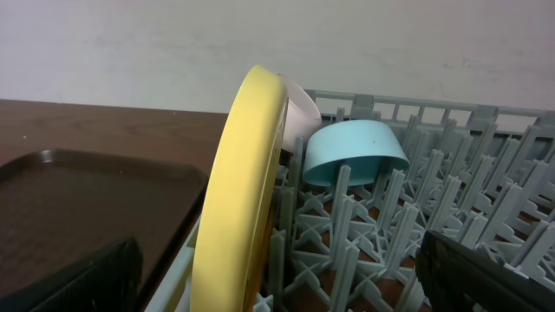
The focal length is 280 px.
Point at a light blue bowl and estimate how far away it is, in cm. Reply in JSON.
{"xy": [357, 143], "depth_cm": 27.9}
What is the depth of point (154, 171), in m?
0.420
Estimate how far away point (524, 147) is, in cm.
41.9
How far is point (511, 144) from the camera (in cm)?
40.6
